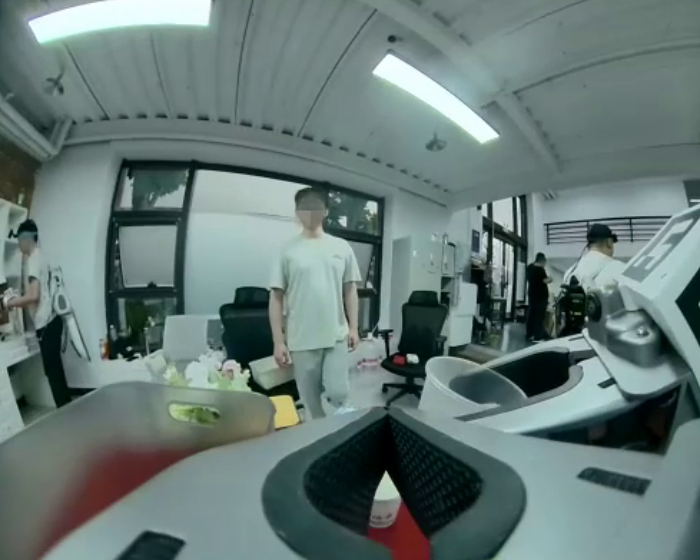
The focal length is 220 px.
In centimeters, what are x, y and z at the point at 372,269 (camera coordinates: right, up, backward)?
(34.5, 15.6, -330.1)

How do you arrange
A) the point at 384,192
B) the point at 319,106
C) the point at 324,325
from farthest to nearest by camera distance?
the point at 384,192 → the point at 319,106 → the point at 324,325

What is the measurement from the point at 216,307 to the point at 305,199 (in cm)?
190.1

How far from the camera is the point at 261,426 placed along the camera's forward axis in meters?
0.206

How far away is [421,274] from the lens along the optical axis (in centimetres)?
269.2

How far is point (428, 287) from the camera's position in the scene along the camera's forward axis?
9.001 ft

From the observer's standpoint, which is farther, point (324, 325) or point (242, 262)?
point (242, 262)

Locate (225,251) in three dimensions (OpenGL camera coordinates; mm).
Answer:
(-1448, 350, -2416)

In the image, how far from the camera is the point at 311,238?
4.063 feet

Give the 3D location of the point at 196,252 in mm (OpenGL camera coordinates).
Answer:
(-1742, 337, -2276)

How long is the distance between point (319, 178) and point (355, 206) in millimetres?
647

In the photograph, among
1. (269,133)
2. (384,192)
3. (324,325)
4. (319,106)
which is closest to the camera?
(324,325)

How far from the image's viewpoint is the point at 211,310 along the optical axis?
2.323 metres

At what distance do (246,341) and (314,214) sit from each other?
108.9cm

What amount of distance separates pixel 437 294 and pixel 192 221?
2.837m

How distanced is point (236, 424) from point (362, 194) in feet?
10.882

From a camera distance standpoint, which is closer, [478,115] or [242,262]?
[478,115]

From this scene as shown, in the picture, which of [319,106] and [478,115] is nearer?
[478,115]

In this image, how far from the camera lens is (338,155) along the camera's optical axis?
258.4cm

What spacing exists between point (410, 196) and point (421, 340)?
220.7 cm

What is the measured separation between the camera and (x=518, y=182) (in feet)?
7.780

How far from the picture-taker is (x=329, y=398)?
1.214 m

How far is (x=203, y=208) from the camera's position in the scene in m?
2.313
